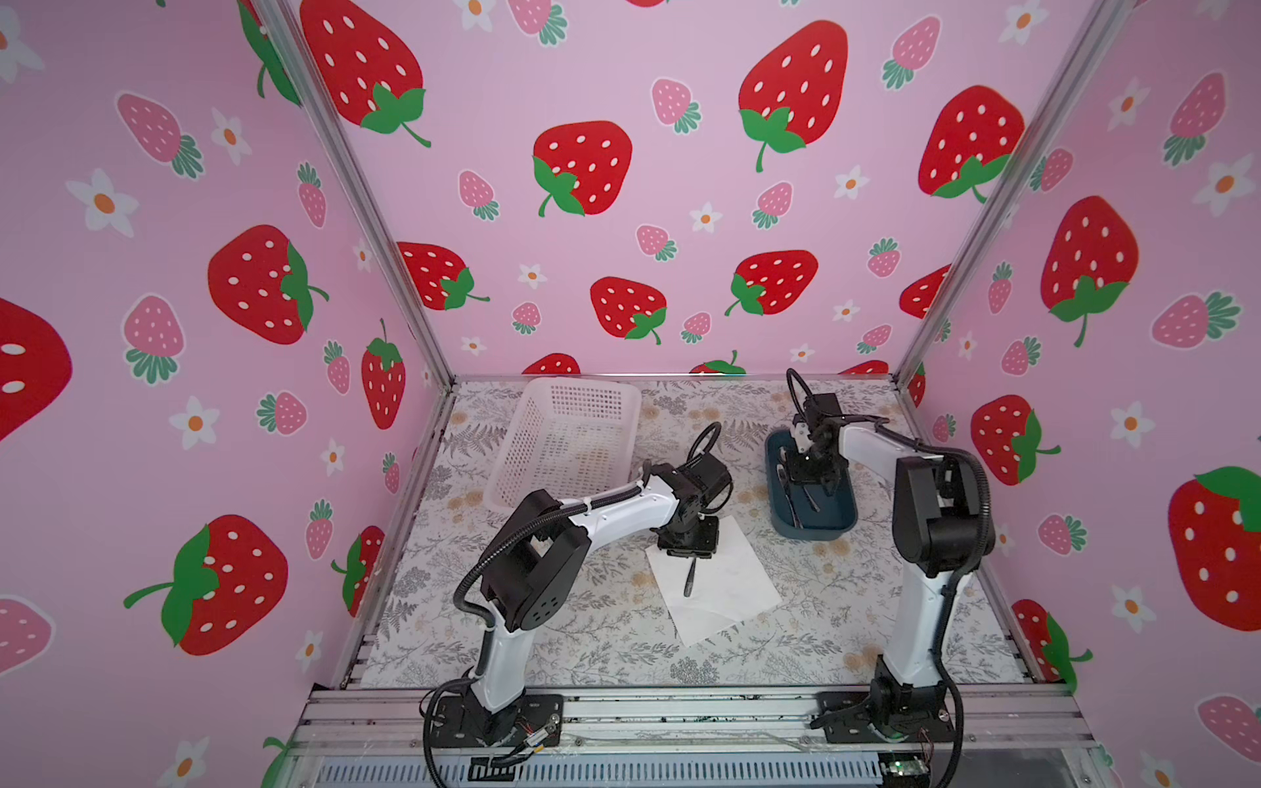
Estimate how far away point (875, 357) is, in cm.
124.8
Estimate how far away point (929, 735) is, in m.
0.738
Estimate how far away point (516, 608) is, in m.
0.499
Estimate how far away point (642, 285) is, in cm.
107.3
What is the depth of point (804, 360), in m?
1.251
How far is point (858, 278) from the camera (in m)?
1.069
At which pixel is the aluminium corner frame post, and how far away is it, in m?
(402, 254), 1.008 m
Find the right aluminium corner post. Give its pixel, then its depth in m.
(968, 285), 1.039 m
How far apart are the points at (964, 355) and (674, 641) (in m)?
0.858
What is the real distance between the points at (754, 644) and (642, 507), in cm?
39.9
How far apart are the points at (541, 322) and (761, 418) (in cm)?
58.1
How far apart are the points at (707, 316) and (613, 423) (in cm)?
34.2
